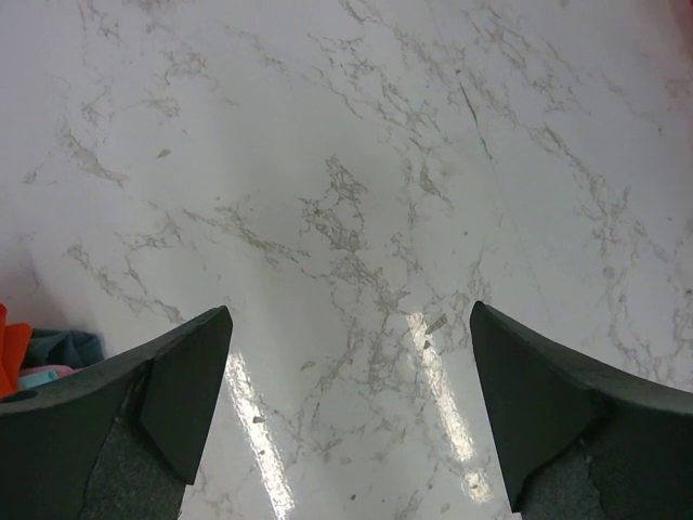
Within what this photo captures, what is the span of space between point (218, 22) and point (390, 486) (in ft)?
1.50

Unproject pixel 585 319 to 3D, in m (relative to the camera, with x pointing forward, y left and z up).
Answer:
(0.426, -0.235, -0.058)

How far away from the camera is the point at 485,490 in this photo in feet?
1.30

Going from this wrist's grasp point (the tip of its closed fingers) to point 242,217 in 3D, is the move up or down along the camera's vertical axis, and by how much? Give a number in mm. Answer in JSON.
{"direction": "up", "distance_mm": 59}

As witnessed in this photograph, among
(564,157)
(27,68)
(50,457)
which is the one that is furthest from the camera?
(564,157)

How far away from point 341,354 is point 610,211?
1.039 ft

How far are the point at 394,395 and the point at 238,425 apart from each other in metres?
0.14

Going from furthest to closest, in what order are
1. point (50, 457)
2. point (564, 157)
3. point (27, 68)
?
point (564, 157) → point (27, 68) → point (50, 457)

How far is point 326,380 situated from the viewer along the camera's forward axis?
0.38 m

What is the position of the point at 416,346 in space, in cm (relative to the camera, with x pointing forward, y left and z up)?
(39.7, -5.9, -7.9)

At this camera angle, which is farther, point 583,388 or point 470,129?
point 470,129

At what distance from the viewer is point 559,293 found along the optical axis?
16.71 inches

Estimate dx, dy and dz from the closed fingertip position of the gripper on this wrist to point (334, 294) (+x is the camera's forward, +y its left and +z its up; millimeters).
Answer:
(240, 15, -11)

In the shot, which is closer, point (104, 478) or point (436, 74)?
point (104, 478)

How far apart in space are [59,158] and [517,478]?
0.42 meters

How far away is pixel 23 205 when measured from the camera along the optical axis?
355mm

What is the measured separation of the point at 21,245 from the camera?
35.2cm

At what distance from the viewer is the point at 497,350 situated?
0.12 meters

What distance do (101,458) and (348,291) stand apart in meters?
0.32

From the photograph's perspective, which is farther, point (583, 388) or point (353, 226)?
point (353, 226)

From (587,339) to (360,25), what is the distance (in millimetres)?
387

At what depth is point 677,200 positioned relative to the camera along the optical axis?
456 millimetres

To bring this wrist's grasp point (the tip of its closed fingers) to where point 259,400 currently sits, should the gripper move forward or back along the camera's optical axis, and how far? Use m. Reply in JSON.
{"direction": "forward", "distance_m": 0.222}

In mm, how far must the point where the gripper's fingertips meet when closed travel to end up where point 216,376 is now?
48

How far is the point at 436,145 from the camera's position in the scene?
41.8 cm

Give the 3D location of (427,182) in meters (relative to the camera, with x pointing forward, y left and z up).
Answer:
(0.413, -0.072, 0.077)

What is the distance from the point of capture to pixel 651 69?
46.6cm
